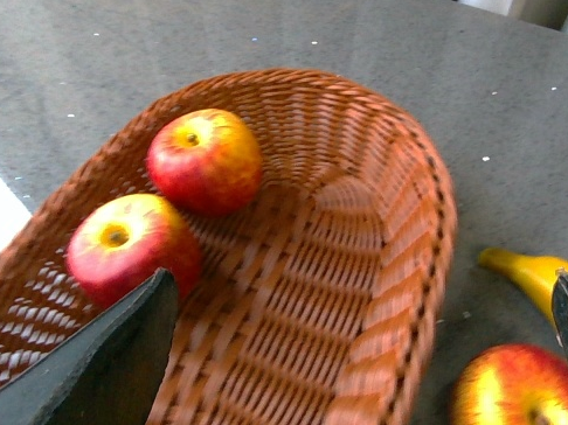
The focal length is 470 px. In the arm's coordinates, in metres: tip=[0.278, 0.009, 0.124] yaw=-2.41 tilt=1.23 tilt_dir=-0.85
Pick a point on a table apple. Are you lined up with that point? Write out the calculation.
Table apple: at (525, 411)
Where the gripper would land if lowered straight down: below the image
Gap right in the image ≈ 0.101 m
Gap up in the image ≈ 0.013 m
Image right, in the arm's axes = (cos(yaw), sin(yaw)) = (cos(-2.41), sin(-2.41)) = (-0.744, -0.668)
Image up, in the arm's axes = (-sin(yaw), cos(yaw)) = (0.668, -0.744)
Move = gap right × image right + gap up × image up = 0.101 × (-0.744, -0.668) + 0.013 × (0.668, -0.744) = (-0.066, -0.077) m
New position = tip + move = (0.278, 0.009) + (-0.066, -0.077) = (0.212, -0.068) m
Length of the move = √((-0.066)² + (-0.077)²) = 0.101 m
Lined up (within 0.02 m)? 0.101 ≥ 0.02, so no
